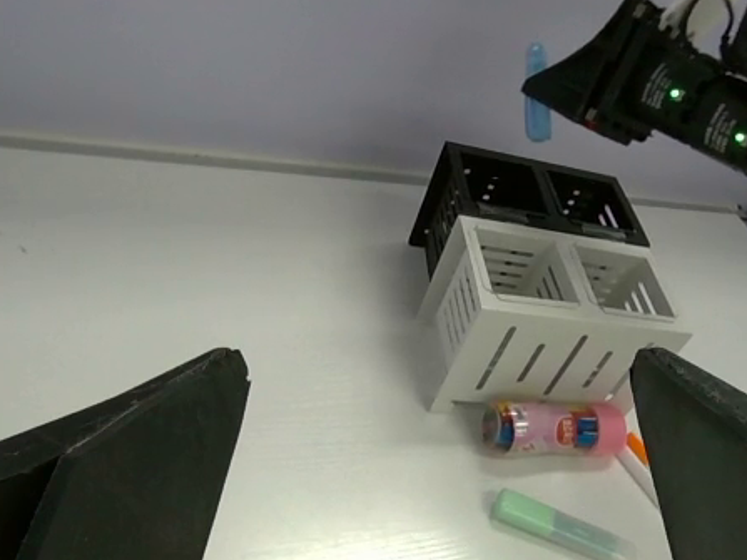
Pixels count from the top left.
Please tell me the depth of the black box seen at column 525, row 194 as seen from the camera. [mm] about 637 mm
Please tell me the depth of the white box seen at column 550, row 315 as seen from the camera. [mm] about 484 mm
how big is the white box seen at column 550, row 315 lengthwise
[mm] about 224 mm
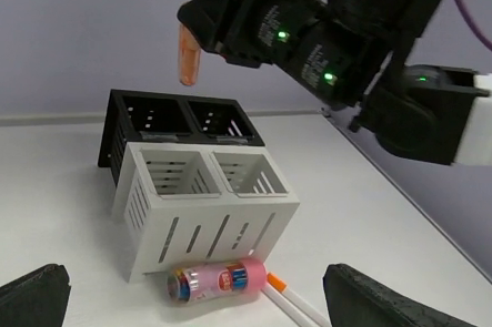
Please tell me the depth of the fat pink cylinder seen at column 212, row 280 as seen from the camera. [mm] about 507 mm
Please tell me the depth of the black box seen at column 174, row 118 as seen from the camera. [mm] about 592 mm
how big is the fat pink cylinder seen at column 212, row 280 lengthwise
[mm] about 127 mm
